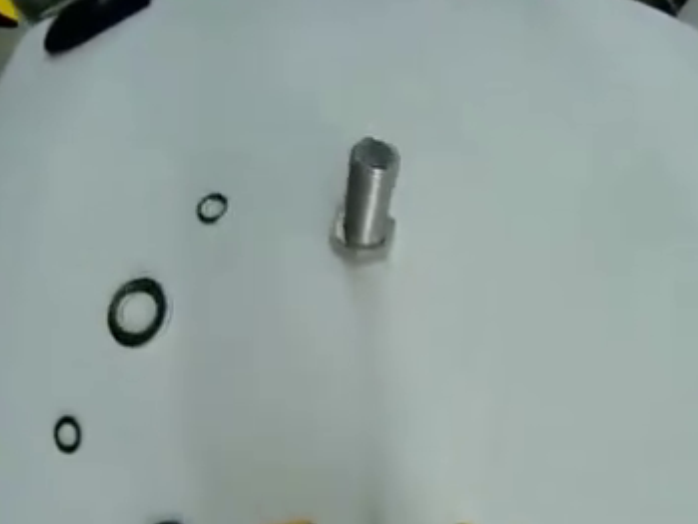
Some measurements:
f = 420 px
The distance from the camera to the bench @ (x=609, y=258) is 224 mm.
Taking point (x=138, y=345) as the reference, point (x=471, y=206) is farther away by 45 mm.
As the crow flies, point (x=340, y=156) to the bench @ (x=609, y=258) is 171 mm.
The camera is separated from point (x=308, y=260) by 208 mm.
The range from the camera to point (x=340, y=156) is 238 mm.
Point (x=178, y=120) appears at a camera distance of 247 mm.
